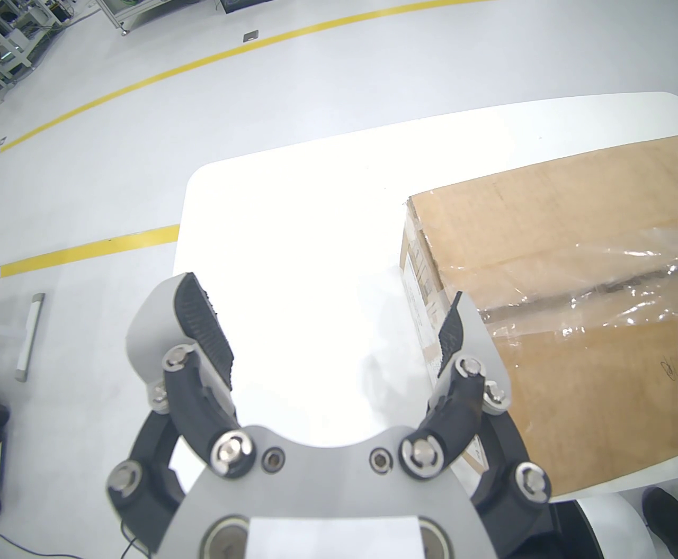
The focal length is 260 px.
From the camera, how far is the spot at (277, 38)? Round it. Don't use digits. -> One hundred seventy-six centimetres
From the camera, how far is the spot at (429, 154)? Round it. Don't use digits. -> Forty-four centimetres
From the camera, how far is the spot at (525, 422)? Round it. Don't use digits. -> Sixteen centimetres
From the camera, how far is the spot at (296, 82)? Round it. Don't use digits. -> One hundred fifty-six centimetres
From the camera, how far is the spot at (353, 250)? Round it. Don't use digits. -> Forty-one centimetres
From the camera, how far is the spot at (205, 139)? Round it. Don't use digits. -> One hundred fifty-two centimetres
